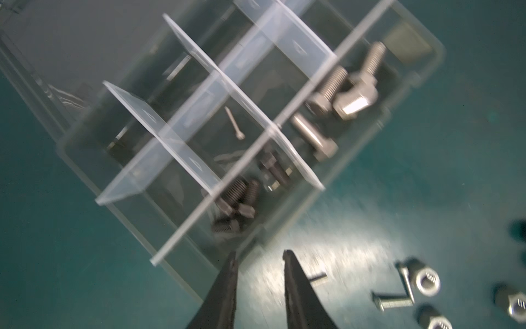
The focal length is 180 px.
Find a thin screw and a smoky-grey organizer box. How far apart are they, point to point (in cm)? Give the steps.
Thin screw: at (235, 127), depth ≈ 20.0 cm
Smoky-grey organizer box: at (133, 111), depth ≈ 15.0 cm
Offset in the image plane ≈ 7.6 cm
Depth offset = 20.0 − 15.0 = 5.0 cm
Distance = √(offset in the image plane² + depth offset²) = √(7.6² + 5.0²) = 9.1 cm
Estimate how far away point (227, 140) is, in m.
0.202
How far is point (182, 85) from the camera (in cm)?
20.4
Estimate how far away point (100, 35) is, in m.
0.207
